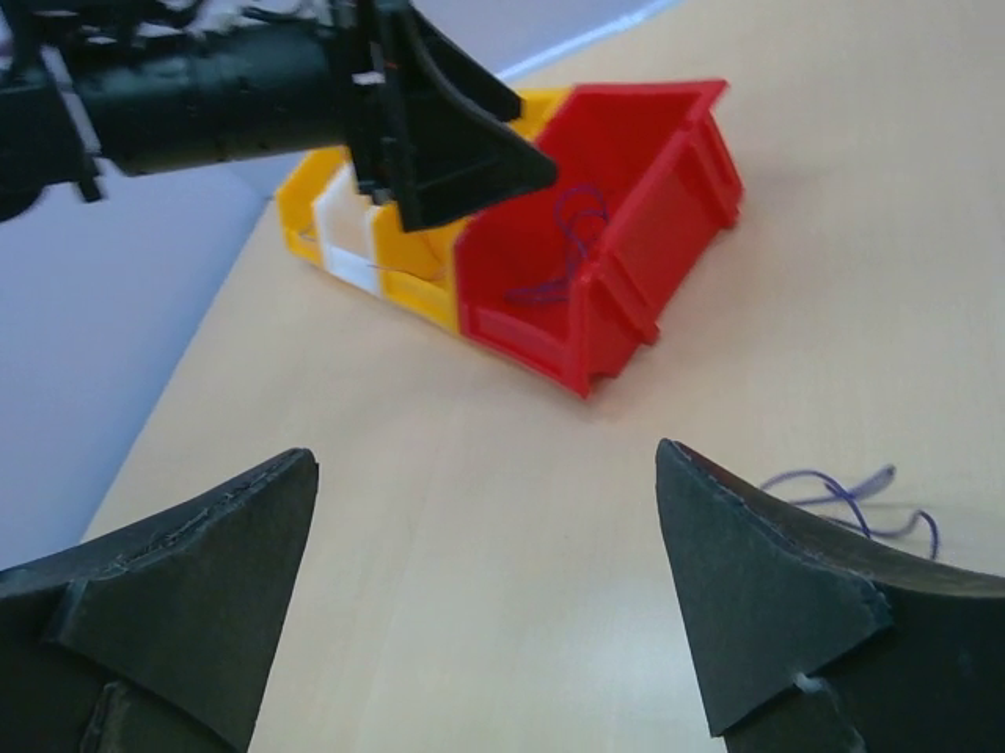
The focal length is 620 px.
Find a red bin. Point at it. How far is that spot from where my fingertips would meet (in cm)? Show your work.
Where the fingertips would meet: pixel (483, 461), depth ≈ 14.9 cm
Red bin: pixel (639, 148), depth ≈ 41.1 cm
Forward = object depth − fingertip depth = 41.1 − 14.9 = 26.2 cm
Right of the fingertips ≈ 9.4 cm
Down from the fingertips ≈ -17.4 cm
Distance = √(forward² + right² + down²) = √(26.2² + 9.4² + (-17.4)²) = 32.8 cm
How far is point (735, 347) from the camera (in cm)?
33.2
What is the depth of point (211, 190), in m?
0.901
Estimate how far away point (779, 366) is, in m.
0.312
